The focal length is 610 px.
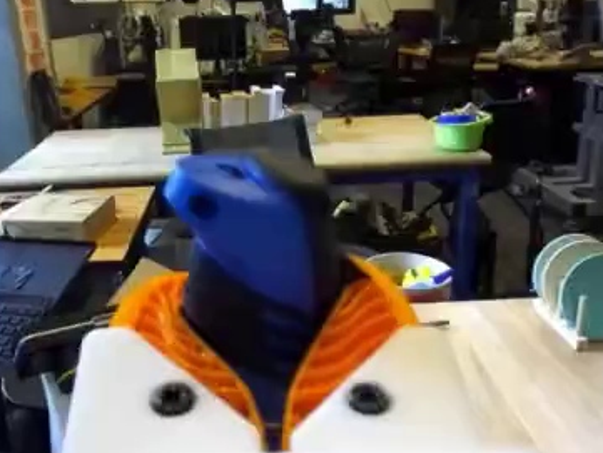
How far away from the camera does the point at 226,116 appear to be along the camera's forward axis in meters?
2.43

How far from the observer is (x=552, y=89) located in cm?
431.1

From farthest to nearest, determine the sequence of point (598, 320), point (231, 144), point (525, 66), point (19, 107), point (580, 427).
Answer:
point (525, 66) → point (19, 107) → point (231, 144) → point (598, 320) → point (580, 427)

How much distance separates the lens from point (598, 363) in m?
0.82

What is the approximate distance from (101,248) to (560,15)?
174.76 inches

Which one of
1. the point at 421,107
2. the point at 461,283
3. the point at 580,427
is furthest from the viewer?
the point at 421,107

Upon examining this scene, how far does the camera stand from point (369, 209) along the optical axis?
2.88 meters

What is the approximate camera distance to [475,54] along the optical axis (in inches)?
188.74

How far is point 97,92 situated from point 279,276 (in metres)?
4.23

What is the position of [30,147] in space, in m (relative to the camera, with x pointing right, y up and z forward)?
(-1.324, 0.384, 2.910)

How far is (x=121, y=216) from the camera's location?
171.1 cm

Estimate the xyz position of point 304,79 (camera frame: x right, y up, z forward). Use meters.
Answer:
(0.021, 1.123, 4.665)

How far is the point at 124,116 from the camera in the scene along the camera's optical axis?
4.26m

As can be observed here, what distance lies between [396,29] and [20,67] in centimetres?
352.9

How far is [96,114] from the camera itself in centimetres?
414.8

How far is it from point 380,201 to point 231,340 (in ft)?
9.28

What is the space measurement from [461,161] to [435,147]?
167 mm

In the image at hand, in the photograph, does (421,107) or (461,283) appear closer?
(461,283)

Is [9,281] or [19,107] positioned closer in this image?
[9,281]

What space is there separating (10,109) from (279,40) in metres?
2.75

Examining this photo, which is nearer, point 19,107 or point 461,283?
point 461,283

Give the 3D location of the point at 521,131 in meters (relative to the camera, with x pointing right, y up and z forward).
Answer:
(1.375, 0.598, 3.925)

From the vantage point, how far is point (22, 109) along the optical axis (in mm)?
2855
